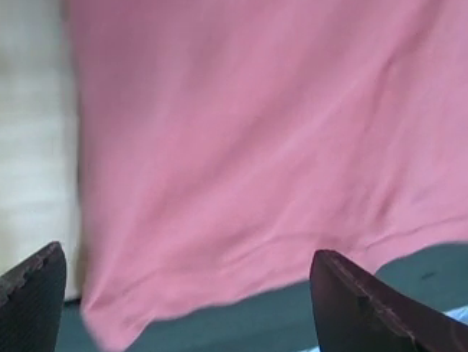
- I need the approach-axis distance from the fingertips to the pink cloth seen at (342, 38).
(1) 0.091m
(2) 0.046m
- (1) 0.091m
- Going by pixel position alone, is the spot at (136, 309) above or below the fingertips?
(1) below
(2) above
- (1) below
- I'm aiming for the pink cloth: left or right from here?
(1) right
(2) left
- (1) right
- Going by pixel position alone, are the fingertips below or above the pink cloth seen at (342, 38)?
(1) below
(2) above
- (1) below
